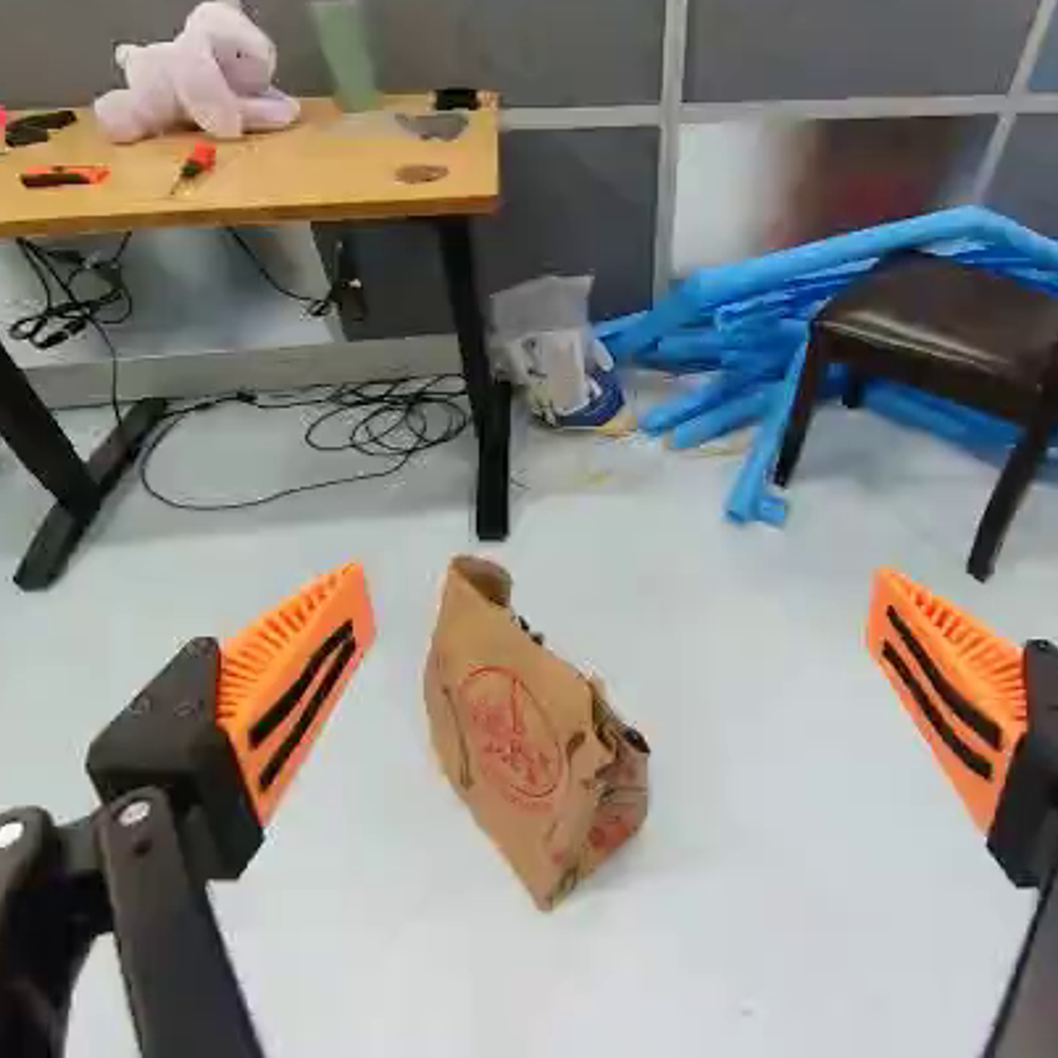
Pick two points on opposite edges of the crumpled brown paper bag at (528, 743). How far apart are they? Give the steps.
Real span ≈ 38.5 cm
Endpoints: (435, 627), (614, 851)
Span in the image = √((614 − 435)² + (851 − 627)²) = 287 px
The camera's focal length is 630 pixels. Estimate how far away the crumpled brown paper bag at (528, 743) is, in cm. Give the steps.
Depth = focal length × real span / span in the image = 630 × 38.5 / 287 = 84.5 cm
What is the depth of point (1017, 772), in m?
0.115
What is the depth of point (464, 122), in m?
1.068
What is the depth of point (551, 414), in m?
1.514
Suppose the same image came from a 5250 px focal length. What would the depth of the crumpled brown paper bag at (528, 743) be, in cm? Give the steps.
Depth = focal length × real span / span in the image = 5250 × 38.5 / 287 = 704.3 cm
